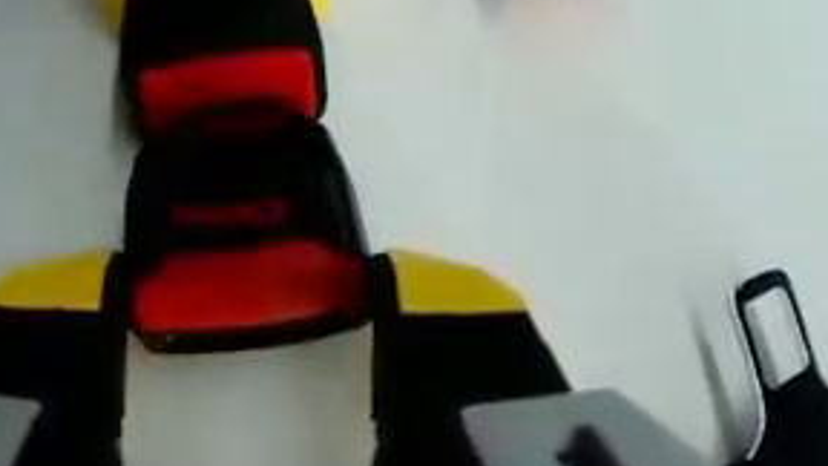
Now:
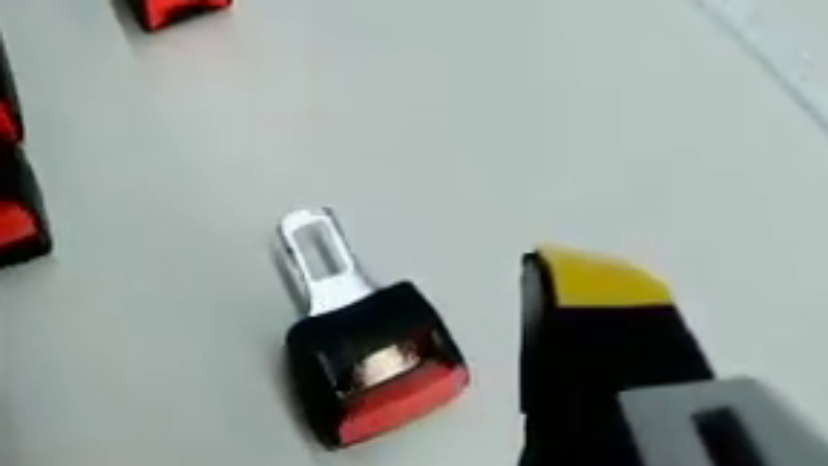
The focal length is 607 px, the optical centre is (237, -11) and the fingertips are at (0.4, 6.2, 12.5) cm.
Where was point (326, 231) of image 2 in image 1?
[784, 308]
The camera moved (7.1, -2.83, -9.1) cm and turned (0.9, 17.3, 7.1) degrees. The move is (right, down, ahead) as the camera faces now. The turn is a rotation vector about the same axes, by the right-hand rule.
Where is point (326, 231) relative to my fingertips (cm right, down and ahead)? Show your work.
Match in image 1: (784, 308)
Lens distortion: too large to triangulate
Depth ≈ 21.4 cm
Right of the camera ≈ 3.3 cm
Down from the camera ≈ 9.1 cm
From the fingertips = (right, down, depth) − fingertips = (3.3, 9.1, 21.4) − (0.4, 6.2, 12.5) = (2.9, 2.9, 8.9) cm
Is that point where the fingertips would close? no
